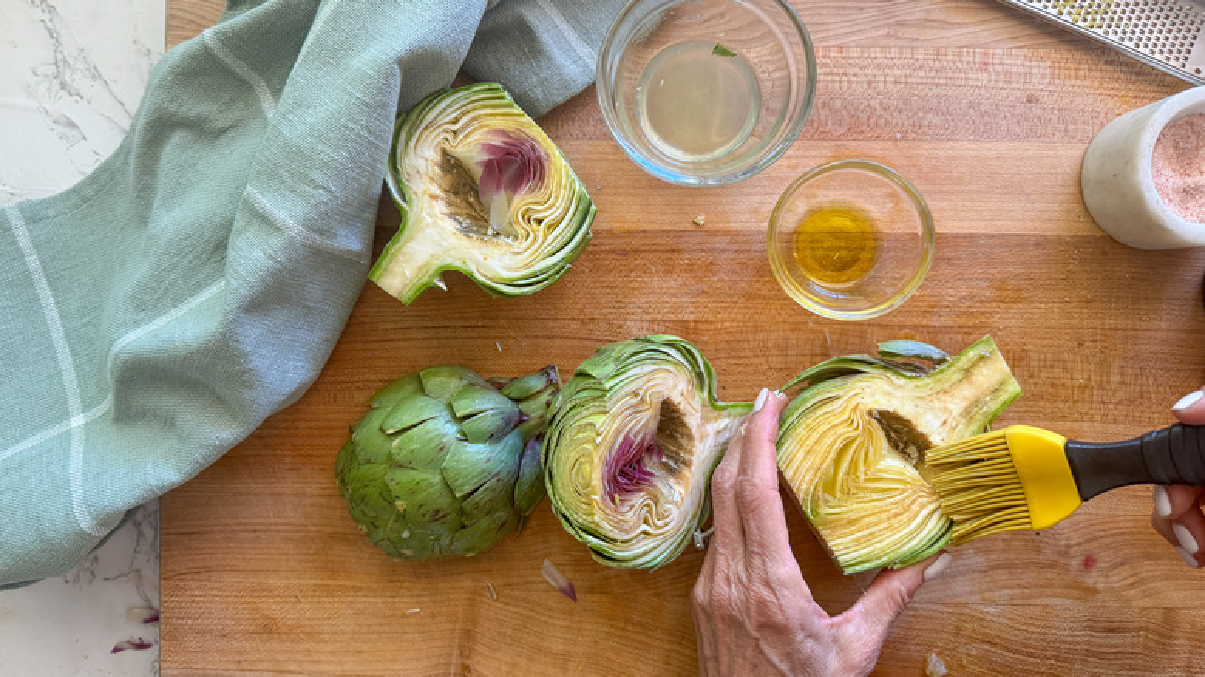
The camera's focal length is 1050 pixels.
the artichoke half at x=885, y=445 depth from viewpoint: 18.5 inches.
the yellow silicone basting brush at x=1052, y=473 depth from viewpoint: 17.6 inches.
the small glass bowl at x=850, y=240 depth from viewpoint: 20.0 inches.
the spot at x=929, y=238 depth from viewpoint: 19.7 inches.
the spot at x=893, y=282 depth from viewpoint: 19.9 inches.
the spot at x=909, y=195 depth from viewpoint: 19.7 inches.
